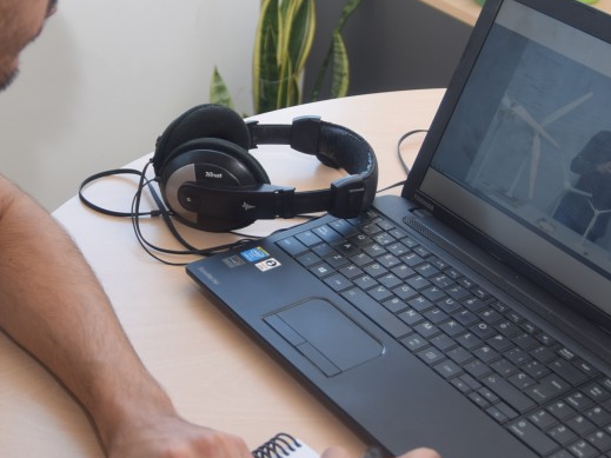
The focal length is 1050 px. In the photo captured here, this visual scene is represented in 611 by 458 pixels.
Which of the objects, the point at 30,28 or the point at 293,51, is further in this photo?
the point at 293,51

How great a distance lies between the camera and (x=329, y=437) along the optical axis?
89 centimetres

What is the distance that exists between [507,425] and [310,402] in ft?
0.54

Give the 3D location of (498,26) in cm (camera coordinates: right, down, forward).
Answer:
(19, -20, 106)

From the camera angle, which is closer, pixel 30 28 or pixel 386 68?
pixel 30 28

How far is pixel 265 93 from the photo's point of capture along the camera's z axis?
2.18m

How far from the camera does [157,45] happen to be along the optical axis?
7.40ft

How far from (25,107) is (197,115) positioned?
3.58 feet

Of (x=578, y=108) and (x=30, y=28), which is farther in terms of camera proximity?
(x=578, y=108)

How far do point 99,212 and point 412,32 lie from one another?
111 centimetres

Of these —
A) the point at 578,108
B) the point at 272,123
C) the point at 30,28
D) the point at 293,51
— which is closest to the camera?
the point at 30,28

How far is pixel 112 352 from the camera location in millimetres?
914

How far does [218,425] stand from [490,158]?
0.40m

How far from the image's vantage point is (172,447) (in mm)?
805

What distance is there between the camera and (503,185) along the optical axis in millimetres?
1067

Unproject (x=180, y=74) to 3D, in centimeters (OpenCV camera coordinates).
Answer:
(-28, -35, 234)

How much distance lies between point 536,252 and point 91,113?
142cm

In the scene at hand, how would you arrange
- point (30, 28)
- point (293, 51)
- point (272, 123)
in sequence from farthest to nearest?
point (293, 51) → point (272, 123) → point (30, 28)

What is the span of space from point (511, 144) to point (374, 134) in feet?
1.06

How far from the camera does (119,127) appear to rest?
7.61 feet

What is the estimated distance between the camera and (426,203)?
1139mm

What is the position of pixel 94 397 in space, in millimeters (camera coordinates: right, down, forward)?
(-178, 143, 880)

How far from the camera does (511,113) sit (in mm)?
1053
